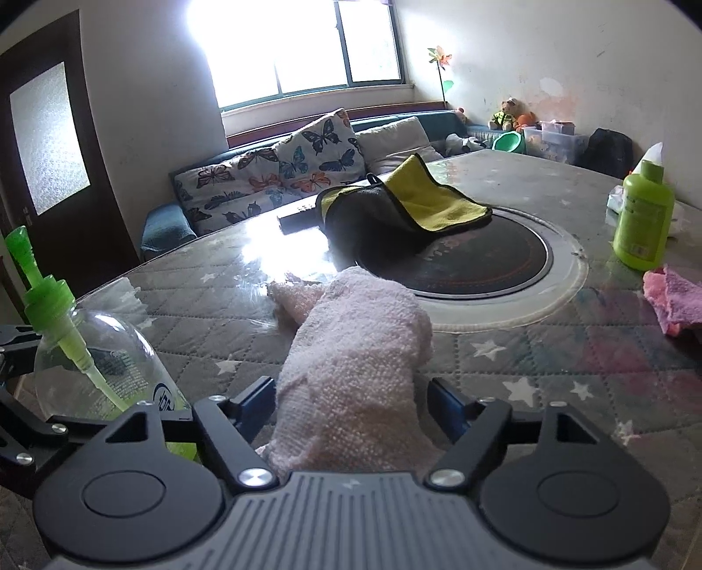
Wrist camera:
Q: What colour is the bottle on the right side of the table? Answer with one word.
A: Green
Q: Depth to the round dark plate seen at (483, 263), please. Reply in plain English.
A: The distance from the camera to the round dark plate seen at (483, 263) is 32.6 centimeters.
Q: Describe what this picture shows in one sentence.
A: A black gripper is positioned around a crumpled pale towel on a table with a quilted, star-patterned cover, with bottles and other cloths on the table and a sofa with butterfly cushions beneath a bright window behind it.
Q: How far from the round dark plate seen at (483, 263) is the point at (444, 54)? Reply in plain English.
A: The straight-line distance between the point at (444, 54) and the round dark plate seen at (483, 263) is 291.9 centimeters.
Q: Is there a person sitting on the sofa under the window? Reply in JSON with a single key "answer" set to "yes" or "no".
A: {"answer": "no"}
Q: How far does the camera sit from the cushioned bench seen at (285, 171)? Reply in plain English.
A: The cushioned bench seen at (285, 171) lies at roughly 175.7 centimeters from the camera.
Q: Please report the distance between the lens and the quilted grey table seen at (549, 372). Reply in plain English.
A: The quilted grey table seen at (549, 372) sits 19.2 centimeters from the camera.
